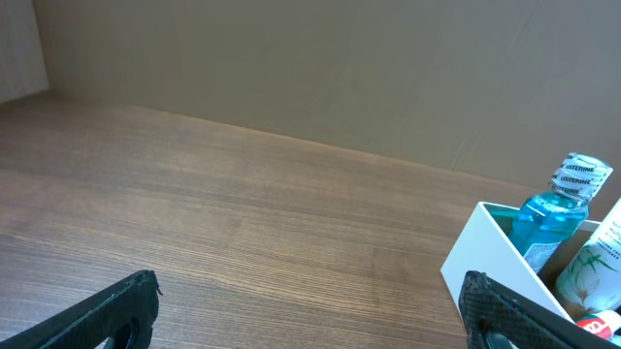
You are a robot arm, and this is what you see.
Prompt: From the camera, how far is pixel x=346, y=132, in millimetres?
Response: 610 millimetres

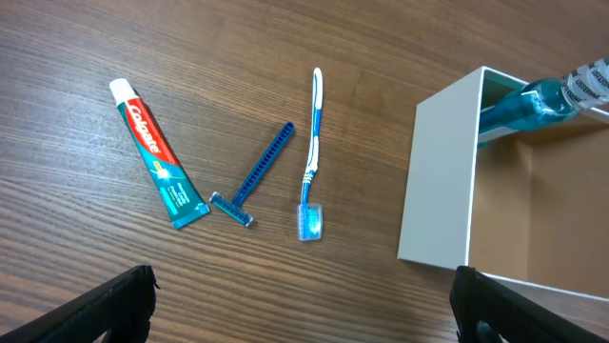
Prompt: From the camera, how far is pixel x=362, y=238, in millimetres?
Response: 330 millimetres

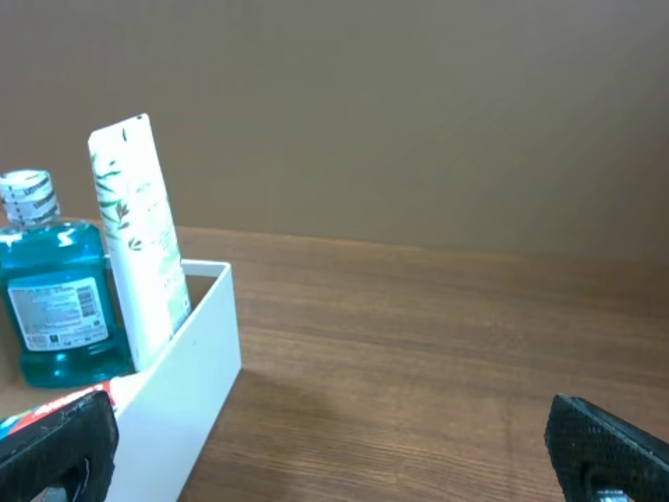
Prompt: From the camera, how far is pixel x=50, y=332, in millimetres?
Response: 344 millimetres

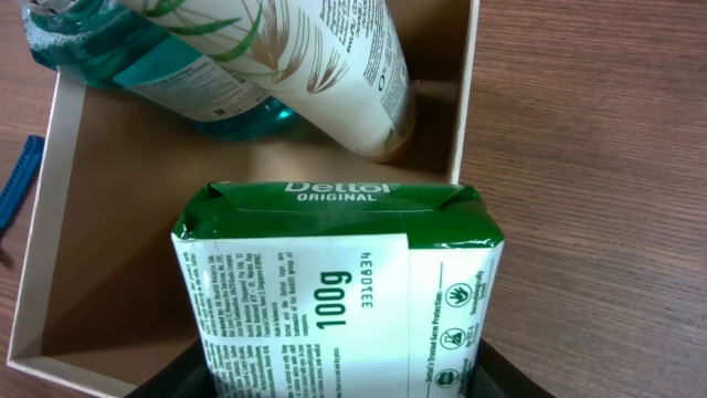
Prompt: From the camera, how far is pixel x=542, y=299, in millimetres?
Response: 204 millimetres

